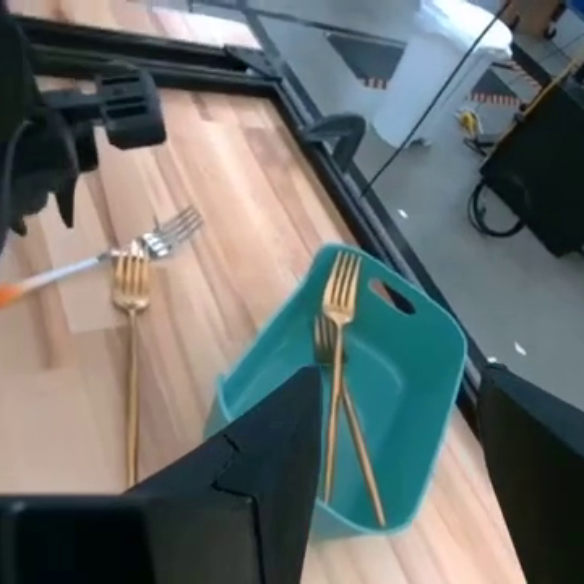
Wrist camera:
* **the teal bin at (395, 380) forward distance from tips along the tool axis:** 317 mm
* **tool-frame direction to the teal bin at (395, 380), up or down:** down
